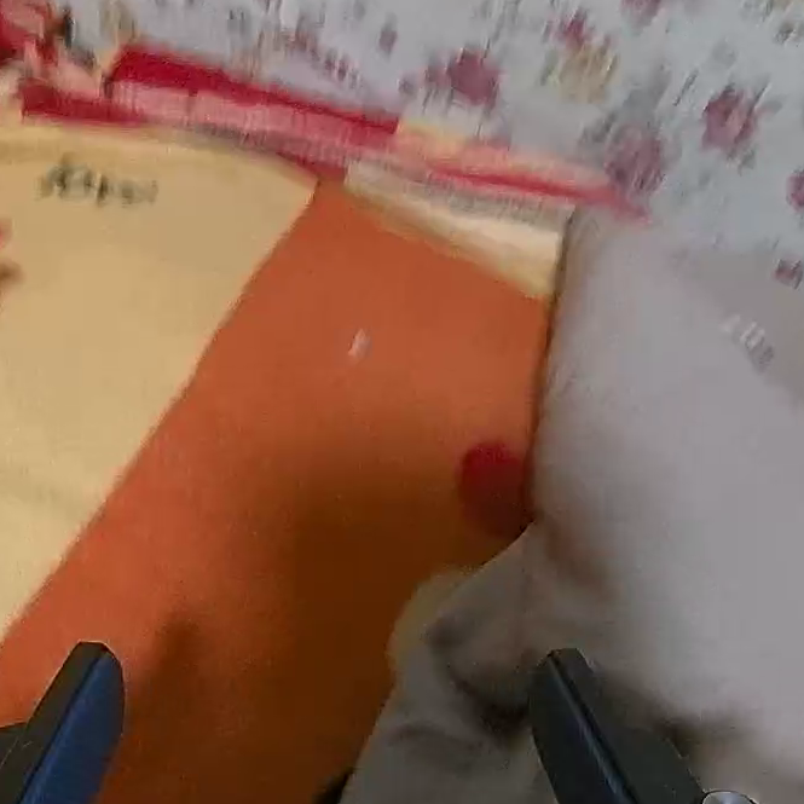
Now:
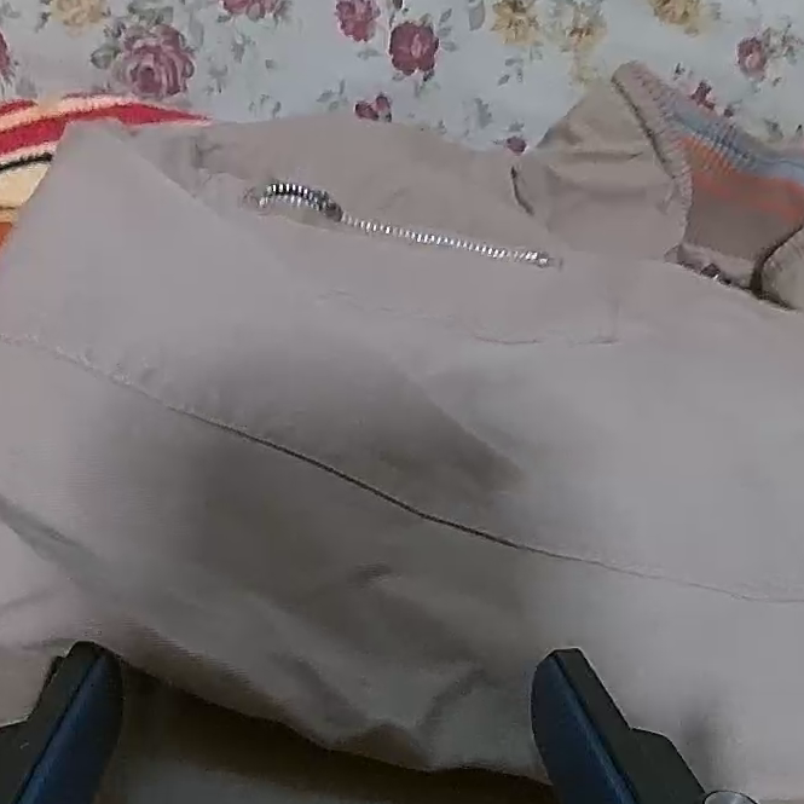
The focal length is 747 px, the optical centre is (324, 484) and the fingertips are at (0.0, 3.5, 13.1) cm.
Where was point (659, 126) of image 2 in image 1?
out of view
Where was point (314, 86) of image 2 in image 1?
[755, 235]
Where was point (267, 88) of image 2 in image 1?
[717, 221]
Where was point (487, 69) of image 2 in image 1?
out of view
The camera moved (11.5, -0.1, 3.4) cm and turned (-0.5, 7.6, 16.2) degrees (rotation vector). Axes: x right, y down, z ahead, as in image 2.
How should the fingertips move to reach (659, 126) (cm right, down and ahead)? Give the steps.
Same point in image 1: out of view, so can't triangulate
Depth ≈ 23.2 cm
Right of the camera ≈ 12.3 cm
Down from the camera ≈ -13.2 cm
Offset = (right, down, depth) - fingertips = (12.3, -13.2, 23.2) - (0.0, 3.5, 13.1) = (12.3, -16.7, 10.1) cm
Is that point where the fingertips would close? no
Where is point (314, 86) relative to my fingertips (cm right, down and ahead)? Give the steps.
Same point in image 1: (755, 235)
Lens distortion: too large to triangulate
Depth ≈ 25.6 cm
Right of the camera ≈ -0.4 cm
Down from the camera ≈ -15.2 cm
Offset = (right, down, depth) - fingertips = (-0.4, -15.2, 25.6) - (0.0, 3.5, 13.1) = (-0.4, -18.7, 12.5) cm
Is that point where the fingertips would close? no
